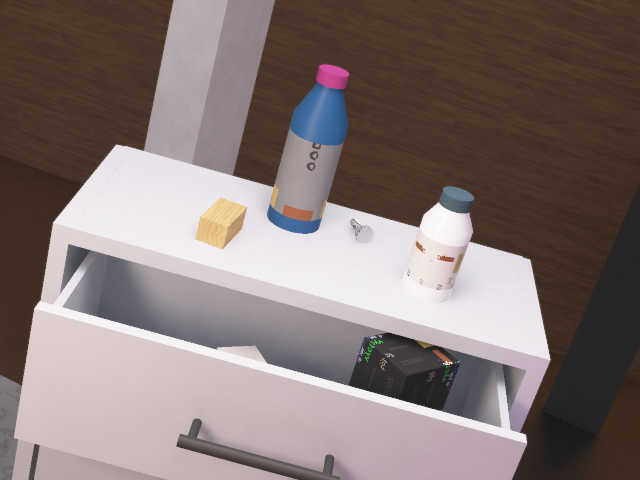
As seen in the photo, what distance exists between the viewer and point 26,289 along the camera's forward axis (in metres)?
3.408

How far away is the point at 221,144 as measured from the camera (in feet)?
8.583

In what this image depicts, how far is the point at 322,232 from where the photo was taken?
1.067 metres

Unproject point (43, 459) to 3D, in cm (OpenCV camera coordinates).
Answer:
(-27.7, 22.0, 104.0)

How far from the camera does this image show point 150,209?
1.014 meters

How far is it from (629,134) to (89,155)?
205.9cm

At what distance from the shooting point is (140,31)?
3.882 metres

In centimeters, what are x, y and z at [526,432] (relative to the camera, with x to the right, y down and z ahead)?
(67.9, 63.3, 341.6)

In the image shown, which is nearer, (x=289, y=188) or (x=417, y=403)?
(x=417, y=403)

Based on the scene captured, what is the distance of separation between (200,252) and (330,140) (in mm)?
169

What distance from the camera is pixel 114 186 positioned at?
3.406 ft

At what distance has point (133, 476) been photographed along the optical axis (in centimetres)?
103.8

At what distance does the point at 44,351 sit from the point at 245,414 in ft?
0.575

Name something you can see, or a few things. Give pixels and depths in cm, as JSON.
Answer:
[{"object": "block", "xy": [221, 223], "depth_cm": 97.1}]

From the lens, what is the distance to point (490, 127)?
3689 mm

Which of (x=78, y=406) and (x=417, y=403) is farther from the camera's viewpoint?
(x=417, y=403)

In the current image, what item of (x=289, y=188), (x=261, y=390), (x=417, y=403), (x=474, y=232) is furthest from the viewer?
(x=474, y=232)

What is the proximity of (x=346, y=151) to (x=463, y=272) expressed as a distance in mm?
2812
